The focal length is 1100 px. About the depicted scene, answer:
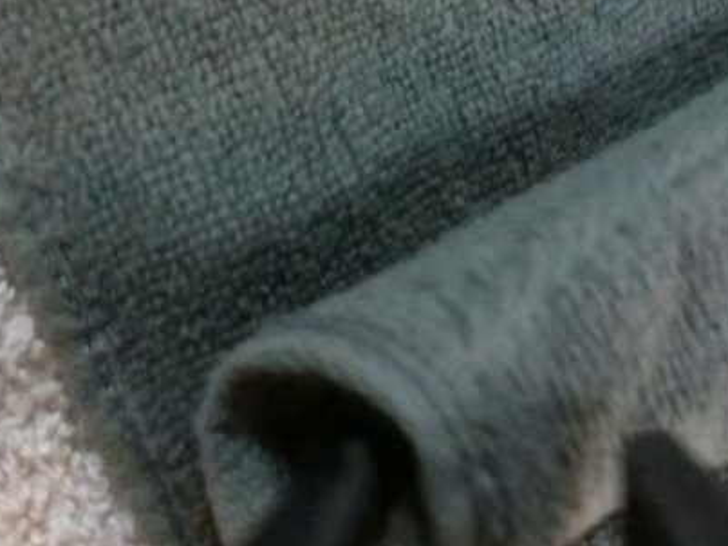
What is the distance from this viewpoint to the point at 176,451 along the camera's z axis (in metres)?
0.13

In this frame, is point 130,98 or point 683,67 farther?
point 683,67

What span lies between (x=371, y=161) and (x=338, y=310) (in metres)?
0.04

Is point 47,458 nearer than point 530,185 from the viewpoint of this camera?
Yes

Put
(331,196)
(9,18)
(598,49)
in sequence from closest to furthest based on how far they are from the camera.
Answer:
(9,18) < (331,196) < (598,49)

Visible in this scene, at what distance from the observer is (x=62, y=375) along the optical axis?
0.430 ft

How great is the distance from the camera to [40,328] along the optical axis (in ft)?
0.42

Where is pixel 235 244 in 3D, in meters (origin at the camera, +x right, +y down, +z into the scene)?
(-0.016, -0.004, 0.140)

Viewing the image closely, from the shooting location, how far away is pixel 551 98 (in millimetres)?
163

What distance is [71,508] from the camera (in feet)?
0.44

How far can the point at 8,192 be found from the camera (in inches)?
4.94

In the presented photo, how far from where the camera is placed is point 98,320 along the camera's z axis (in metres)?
0.13

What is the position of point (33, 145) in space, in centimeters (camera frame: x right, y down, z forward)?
(-3.6, -1.4, 12.6)

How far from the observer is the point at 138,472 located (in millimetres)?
137

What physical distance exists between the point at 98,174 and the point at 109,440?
0.03 m

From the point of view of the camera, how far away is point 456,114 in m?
0.15

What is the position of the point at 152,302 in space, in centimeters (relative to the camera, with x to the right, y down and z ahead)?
(-2.5, 0.4, 13.5)

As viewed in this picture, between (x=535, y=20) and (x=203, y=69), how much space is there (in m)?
0.05

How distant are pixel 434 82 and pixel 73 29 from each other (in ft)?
0.16

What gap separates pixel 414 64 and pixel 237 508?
6.5 centimetres

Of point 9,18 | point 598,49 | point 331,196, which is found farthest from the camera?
point 598,49

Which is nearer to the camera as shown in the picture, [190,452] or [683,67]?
[190,452]
